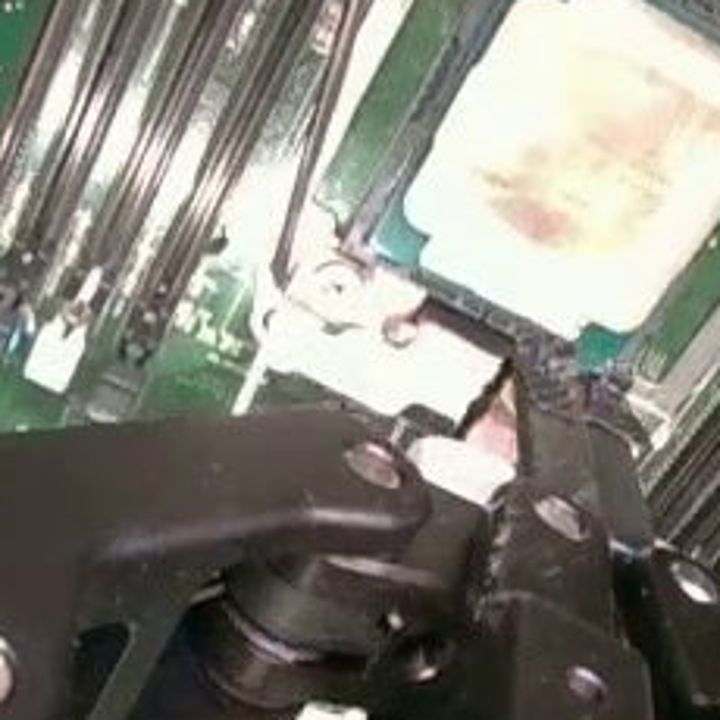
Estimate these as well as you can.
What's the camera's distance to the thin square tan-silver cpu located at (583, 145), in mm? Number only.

180

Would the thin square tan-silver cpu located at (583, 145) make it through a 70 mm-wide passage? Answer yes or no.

yes

